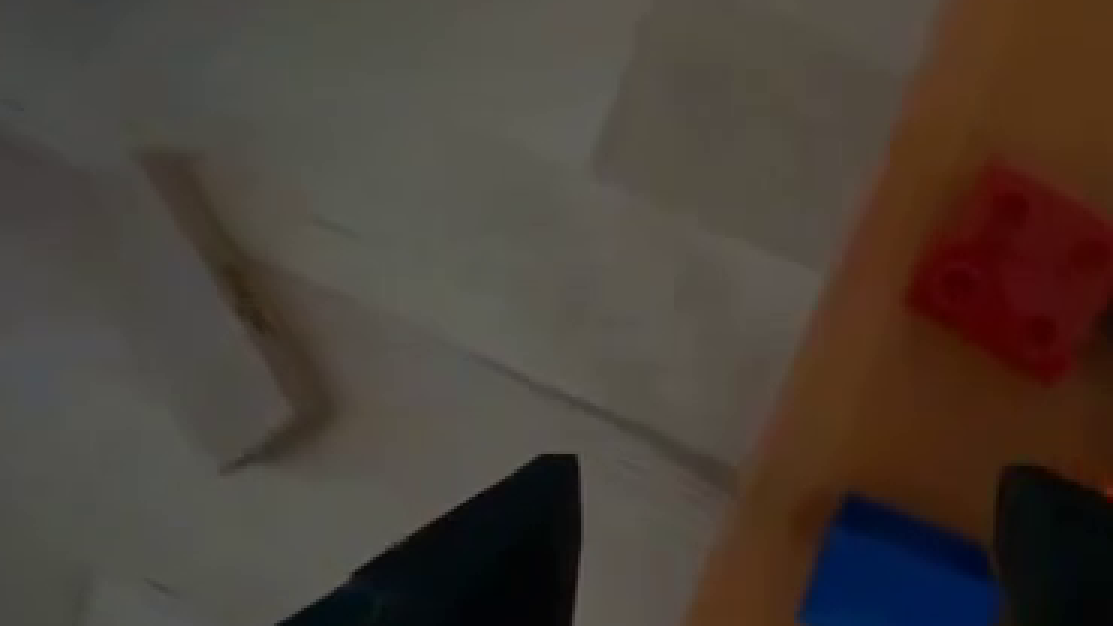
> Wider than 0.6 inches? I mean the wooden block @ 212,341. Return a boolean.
True
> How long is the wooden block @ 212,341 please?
Approximately 2.9 inches.
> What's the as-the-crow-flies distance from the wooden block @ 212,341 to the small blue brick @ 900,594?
It comes to 6.4 inches.
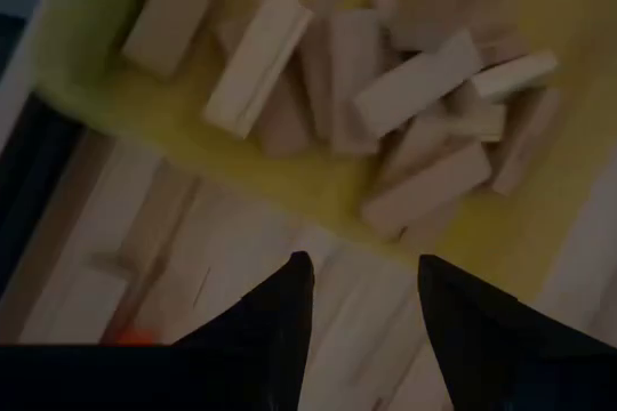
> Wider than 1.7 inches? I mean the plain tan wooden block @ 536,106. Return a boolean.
False
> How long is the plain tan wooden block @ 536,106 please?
Approximately 2.8 inches.
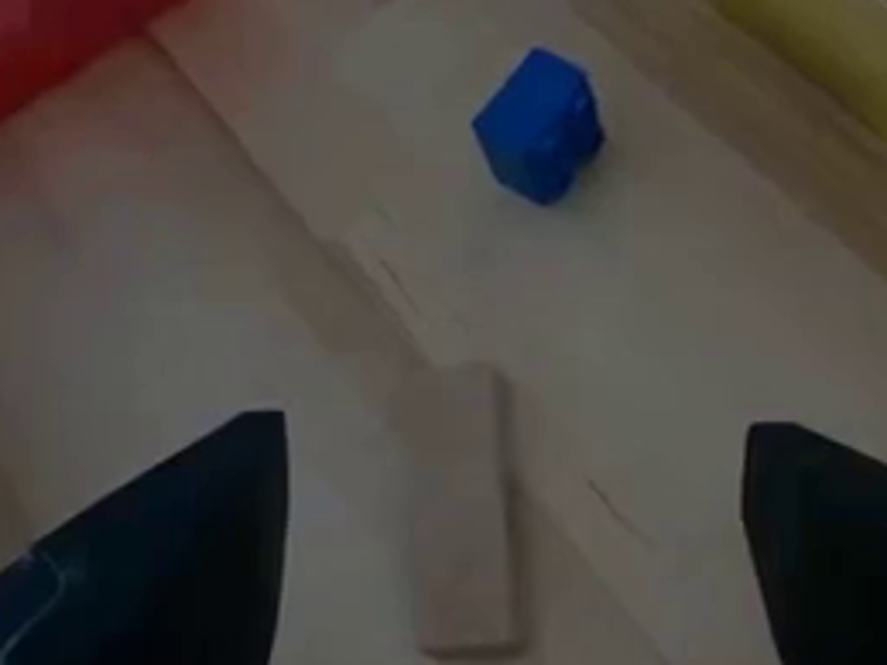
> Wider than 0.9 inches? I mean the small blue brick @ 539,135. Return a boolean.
True
